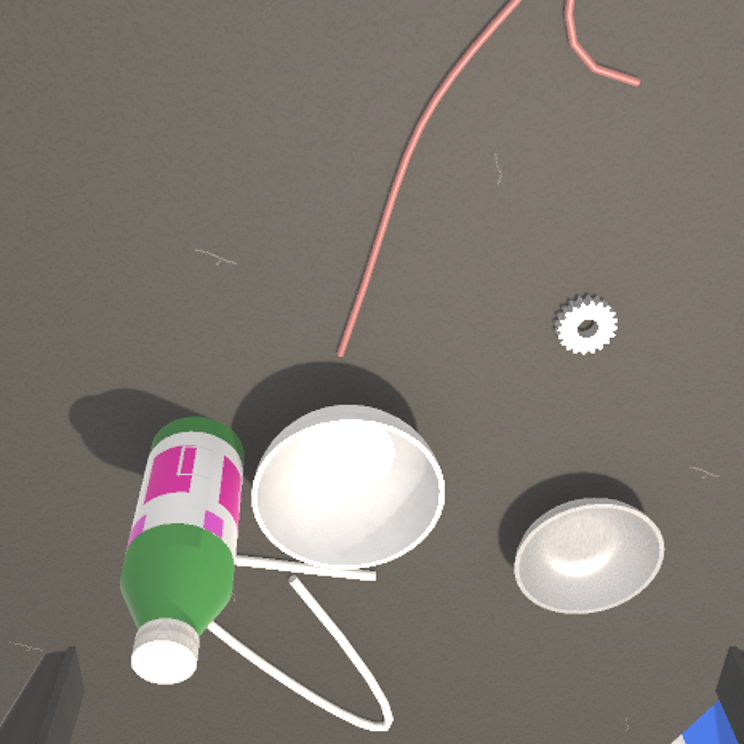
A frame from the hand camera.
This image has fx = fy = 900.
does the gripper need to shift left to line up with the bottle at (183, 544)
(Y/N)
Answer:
Y.
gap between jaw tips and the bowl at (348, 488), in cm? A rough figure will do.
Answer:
From the fingertips, the distance to the bowl at (348, 488) comes to 42 cm.
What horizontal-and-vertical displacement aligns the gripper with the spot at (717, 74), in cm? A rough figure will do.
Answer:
To aim the arm at the spot at (717, 74), jog it 18 cm right and 1 cm up.
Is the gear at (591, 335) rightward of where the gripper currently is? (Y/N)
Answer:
Y.
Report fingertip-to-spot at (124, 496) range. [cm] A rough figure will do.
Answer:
The gap between the jaw tips and the spot at (124, 496) is about 45 cm.
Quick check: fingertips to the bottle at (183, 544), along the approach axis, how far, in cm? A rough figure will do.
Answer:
Looking down the gripper's axis, the fingertips are behind the bottle at (183, 544) by 24 cm.
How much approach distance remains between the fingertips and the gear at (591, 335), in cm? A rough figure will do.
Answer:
In the pointing direction, the distance still to close between the jaws and the gear at (591, 335) is 35 cm.
